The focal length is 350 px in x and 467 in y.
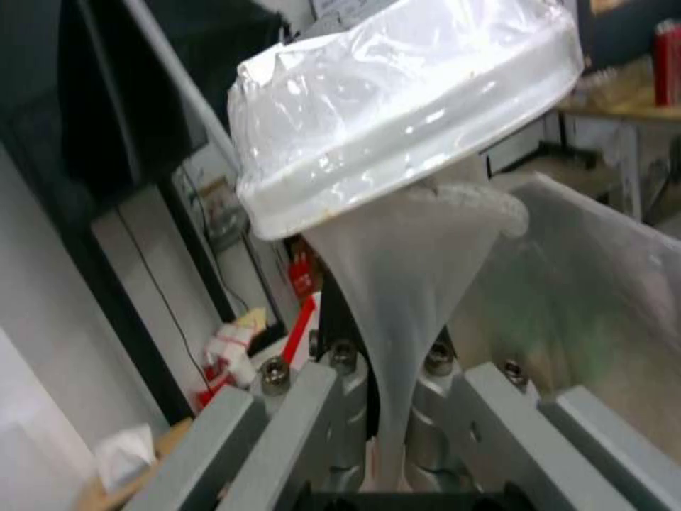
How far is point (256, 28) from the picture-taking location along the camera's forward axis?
44.43 inches

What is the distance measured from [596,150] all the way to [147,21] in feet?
9.039

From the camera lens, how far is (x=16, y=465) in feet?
2.032

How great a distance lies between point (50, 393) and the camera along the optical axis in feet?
2.157

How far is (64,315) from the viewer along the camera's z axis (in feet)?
2.388

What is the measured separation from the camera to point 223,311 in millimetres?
1372

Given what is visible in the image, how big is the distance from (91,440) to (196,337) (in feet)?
1.674

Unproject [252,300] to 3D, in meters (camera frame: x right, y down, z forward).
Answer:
(-0.466, 0.165, 1.802)

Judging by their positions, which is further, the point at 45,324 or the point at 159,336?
the point at 159,336

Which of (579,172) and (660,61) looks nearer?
(660,61)

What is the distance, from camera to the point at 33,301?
2.206ft

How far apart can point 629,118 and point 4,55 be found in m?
1.495

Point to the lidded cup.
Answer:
[397,141]

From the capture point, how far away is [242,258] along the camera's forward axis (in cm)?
177.0

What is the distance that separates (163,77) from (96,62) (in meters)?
0.285

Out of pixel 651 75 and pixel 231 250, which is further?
pixel 231 250

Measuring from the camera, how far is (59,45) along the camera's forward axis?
712 mm

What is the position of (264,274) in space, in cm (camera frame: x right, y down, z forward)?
(-42.3, 6.6, 189.0)
